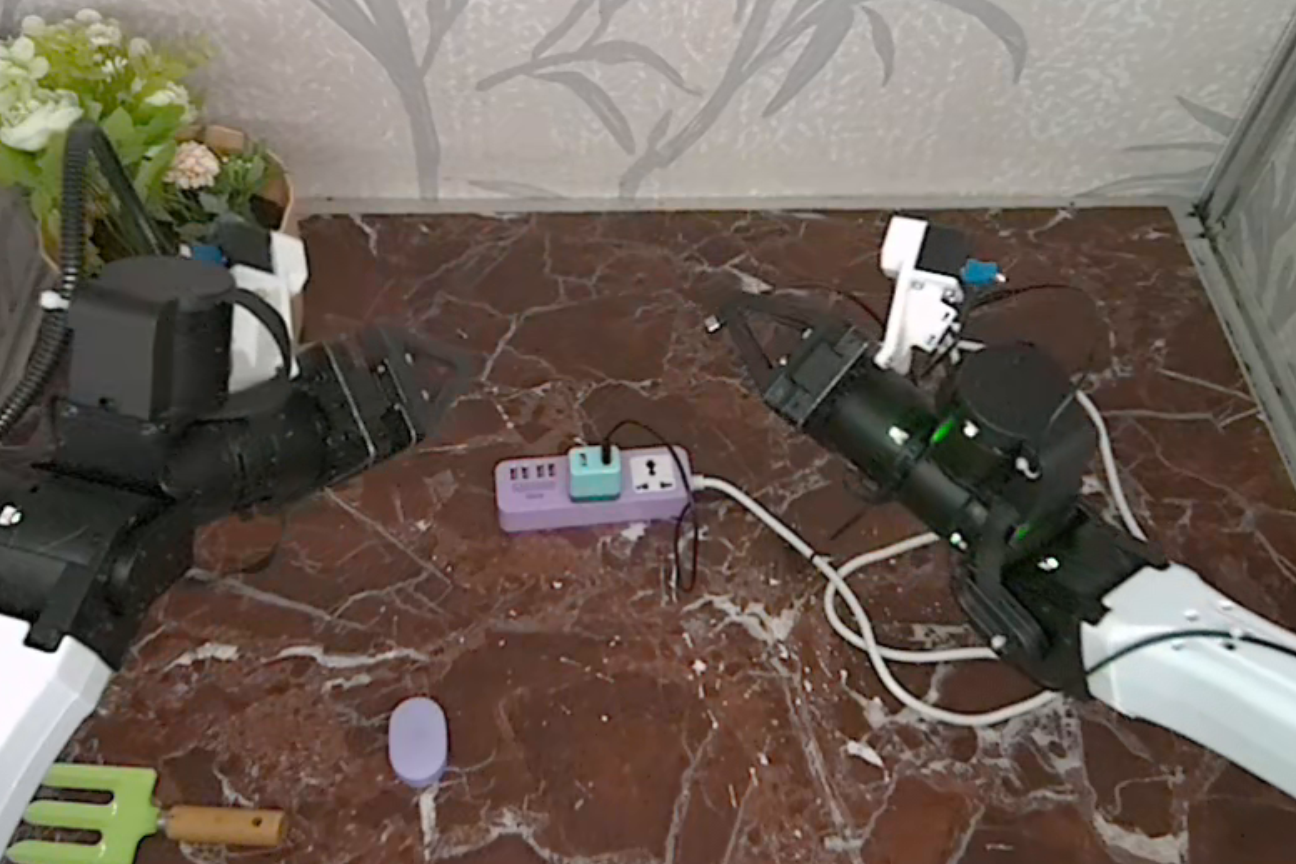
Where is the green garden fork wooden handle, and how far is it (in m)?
(184, 824), 0.835 m
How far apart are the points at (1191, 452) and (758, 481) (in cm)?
37.9
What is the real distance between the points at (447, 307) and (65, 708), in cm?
71.3
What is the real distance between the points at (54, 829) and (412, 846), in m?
0.25
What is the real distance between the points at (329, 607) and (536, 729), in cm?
19.0
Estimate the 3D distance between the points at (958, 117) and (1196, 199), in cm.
27.8
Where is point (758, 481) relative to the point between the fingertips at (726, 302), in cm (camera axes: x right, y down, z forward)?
6.0, 14.7, 27.8
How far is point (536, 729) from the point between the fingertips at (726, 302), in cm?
36.5
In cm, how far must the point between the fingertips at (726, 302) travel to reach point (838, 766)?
36.8
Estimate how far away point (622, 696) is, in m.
0.91
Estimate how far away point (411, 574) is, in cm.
98.0
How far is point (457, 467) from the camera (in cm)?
103.7
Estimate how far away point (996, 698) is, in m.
0.91
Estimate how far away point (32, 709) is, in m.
0.45
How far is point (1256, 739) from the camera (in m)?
0.52
